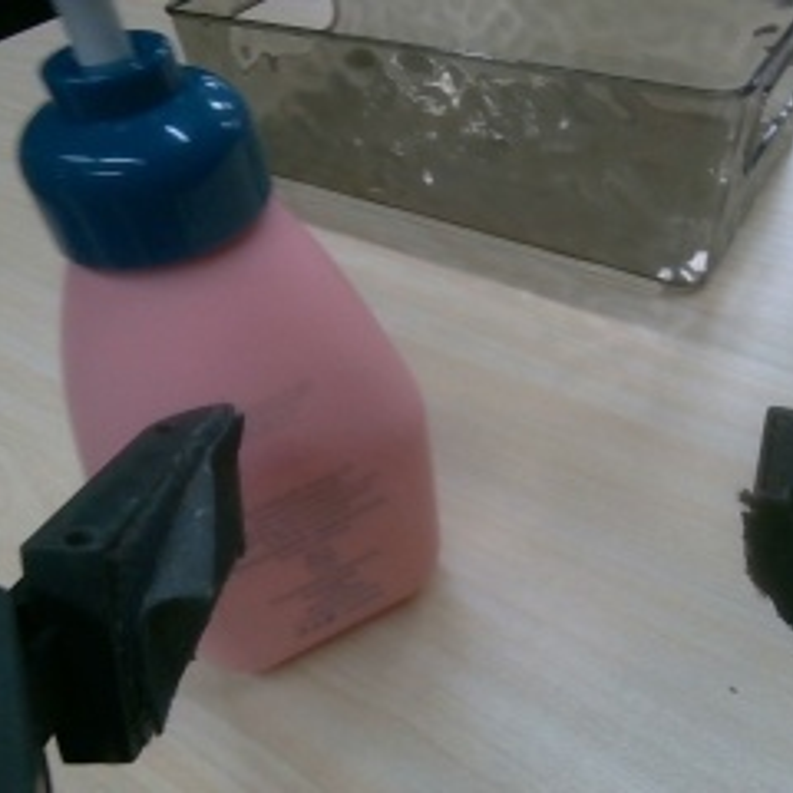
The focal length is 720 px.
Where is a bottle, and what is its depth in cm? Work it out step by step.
Position in the image: (213, 315)
Edge pixels: (67, 401), (317, 247)
Span in the image = √((317 − 67)² + (401 − 247)²) = 294 px
True span ≈ 5.2 cm
Distance from the camera = focal length × true span ÷ span in the image = 720 × 5.2 ÷ 294 = 12.7 cm
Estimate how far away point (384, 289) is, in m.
0.290
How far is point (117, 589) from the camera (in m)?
0.064
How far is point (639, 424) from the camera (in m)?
0.229
